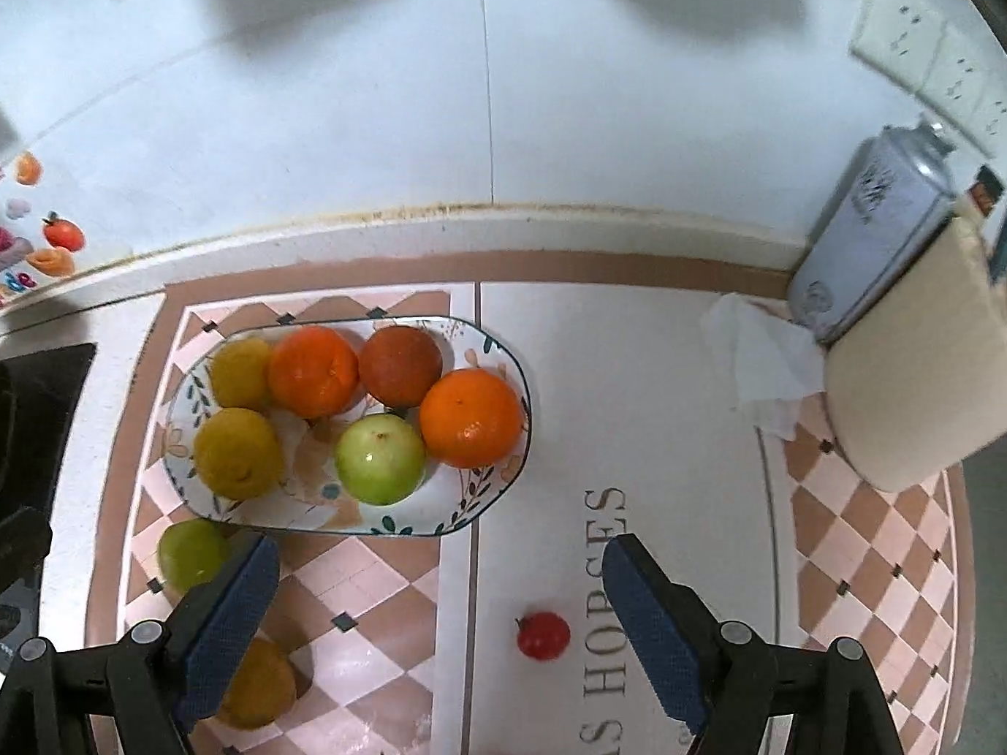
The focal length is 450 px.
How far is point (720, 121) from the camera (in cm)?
22.8
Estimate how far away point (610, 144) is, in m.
0.27
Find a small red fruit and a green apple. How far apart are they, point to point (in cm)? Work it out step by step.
Small red fruit: at (545, 633), depth ≈ 23.6 cm
Green apple: at (378, 451), depth ≈ 24.5 cm
Gap across the image ≈ 14.3 cm
Depth gap = 24.5 − 23.6 = 0.9 cm
Total distance = √(gap across the image² + depth gap²) = √(14.3² + 0.9²) = 14.3 cm
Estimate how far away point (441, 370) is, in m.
0.30
